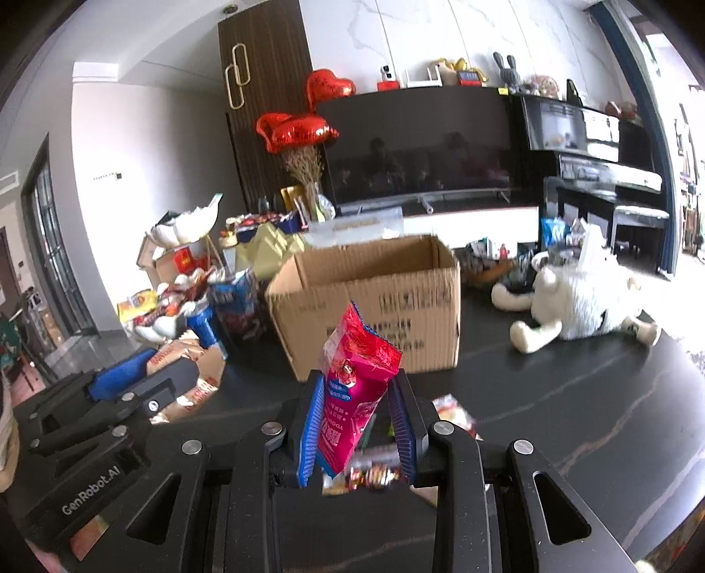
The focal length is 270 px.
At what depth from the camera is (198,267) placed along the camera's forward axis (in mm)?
2431

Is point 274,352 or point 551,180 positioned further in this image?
point 551,180

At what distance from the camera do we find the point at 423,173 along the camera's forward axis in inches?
60.01

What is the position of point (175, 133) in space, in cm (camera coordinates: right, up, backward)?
(-201.0, 188.1, -205.9)

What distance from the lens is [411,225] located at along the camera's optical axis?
4.606 ft

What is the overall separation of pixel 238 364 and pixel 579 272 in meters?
0.606

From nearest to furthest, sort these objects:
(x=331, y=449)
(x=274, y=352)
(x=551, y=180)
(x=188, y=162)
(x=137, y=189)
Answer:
1. (x=331, y=449)
2. (x=274, y=352)
3. (x=551, y=180)
4. (x=137, y=189)
5. (x=188, y=162)

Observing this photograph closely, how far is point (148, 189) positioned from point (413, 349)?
2.793 metres

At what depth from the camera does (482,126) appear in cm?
130.0

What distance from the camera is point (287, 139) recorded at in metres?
1.252

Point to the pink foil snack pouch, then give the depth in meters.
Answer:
(353,397), 0.111 meters

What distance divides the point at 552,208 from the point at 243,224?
2040 mm

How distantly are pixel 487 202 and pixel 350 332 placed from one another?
163.8cm

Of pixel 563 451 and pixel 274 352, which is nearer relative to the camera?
pixel 563 451

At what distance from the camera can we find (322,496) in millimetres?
227

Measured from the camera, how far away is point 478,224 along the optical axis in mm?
1347

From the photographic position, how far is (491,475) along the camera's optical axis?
0.200 ft

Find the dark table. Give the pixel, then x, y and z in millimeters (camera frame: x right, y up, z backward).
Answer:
(573, 397), at (279, -121, -251)

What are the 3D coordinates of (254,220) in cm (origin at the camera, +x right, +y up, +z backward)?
(-64.4, 52.3, -157.0)
